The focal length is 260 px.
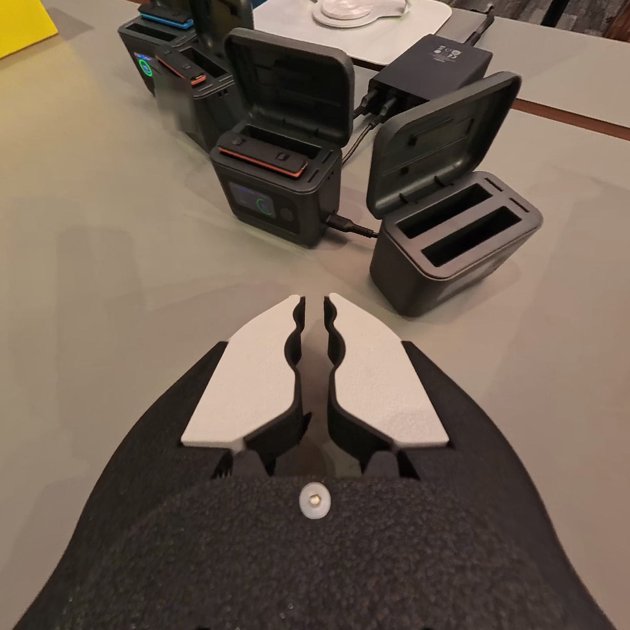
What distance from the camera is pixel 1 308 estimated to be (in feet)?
0.59

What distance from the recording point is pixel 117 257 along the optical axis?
7.66 inches

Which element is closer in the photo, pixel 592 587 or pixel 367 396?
pixel 367 396

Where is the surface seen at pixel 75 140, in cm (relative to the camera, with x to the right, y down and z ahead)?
(-22.8, -16.6, 25.2)

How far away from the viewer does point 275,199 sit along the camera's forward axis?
0.531 feet

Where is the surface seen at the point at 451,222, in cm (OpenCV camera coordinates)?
(7.0, -4.7, 13.5)

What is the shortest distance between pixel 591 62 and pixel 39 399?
56.0cm

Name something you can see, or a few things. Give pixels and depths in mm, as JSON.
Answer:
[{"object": "orange-trimmed battery", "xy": [262, 160], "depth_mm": 151}, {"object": "open lid", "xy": [289, 85], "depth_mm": 153}]

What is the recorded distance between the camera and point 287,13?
0.34m

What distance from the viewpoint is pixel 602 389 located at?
14.5 centimetres

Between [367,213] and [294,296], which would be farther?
[367,213]

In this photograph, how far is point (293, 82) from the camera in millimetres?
150

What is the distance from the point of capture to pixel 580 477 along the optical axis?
129 mm

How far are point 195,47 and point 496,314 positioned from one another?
309 millimetres

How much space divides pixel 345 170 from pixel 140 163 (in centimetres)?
18.2

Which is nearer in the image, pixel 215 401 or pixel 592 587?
pixel 215 401

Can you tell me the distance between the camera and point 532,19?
5.585 ft

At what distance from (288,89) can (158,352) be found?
176mm
